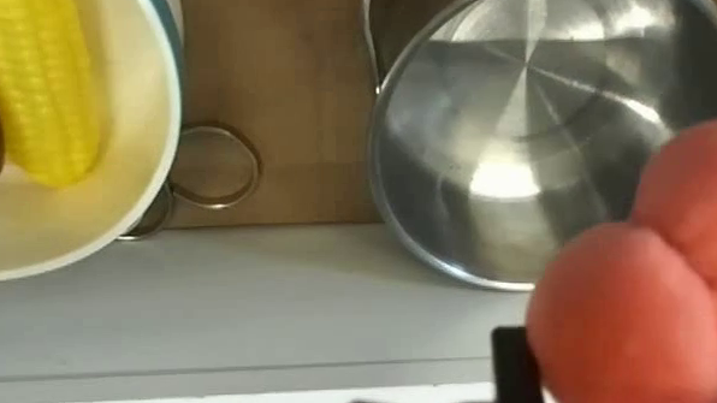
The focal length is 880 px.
Estimate the camera's range to the yellow corn at column 22, row 36. Round it. Write numbers in words. Twenty-seven centimetres.
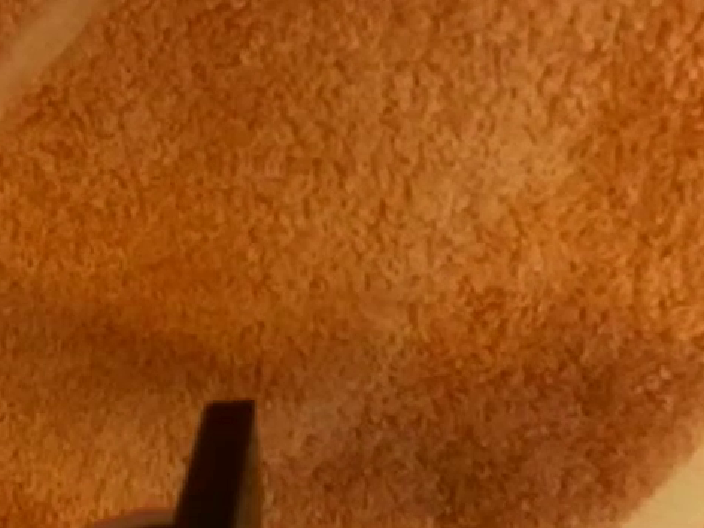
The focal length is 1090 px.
Estimate the camera's range to point column 148, row 245. Round it. Write numbers in words. Twenty-one centimetres.
